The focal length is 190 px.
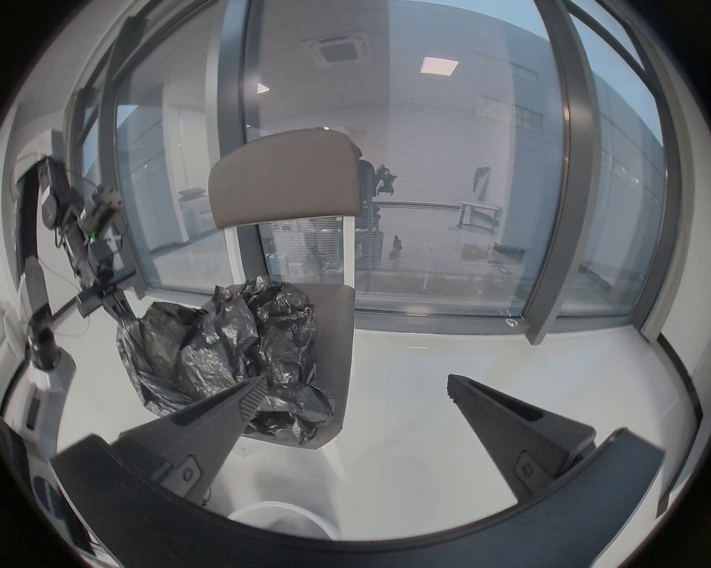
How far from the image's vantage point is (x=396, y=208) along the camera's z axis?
75.9 centimetres

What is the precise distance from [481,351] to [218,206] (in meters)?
1.148

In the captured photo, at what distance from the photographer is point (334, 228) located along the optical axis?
2.736ft

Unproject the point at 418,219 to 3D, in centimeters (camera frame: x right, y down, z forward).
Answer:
(26.9, -27.3, 76.3)

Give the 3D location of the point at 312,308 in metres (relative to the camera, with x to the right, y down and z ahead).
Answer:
(-0.068, 0.041, 0.307)

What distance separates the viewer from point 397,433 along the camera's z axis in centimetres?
51.4

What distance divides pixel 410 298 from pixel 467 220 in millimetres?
451

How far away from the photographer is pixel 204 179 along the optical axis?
0.776 metres

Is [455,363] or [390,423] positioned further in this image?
[455,363]

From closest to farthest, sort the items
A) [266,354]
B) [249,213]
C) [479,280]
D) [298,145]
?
[266,354] < [298,145] < [249,213] < [479,280]

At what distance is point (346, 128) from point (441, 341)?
3.381 feet

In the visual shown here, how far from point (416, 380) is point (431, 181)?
0.796 metres

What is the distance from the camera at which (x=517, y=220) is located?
2.212ft

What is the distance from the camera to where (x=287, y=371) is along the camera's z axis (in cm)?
19.9

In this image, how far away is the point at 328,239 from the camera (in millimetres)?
860

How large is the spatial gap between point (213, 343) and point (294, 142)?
16.38 inches

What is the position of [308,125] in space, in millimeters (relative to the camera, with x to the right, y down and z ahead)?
(-192, -654, 641)

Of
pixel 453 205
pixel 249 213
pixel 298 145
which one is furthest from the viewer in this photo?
pixel 453 205

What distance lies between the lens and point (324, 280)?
37.67 inches

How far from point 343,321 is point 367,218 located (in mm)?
575

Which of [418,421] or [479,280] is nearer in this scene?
[418,421]

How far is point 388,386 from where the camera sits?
2.214ft
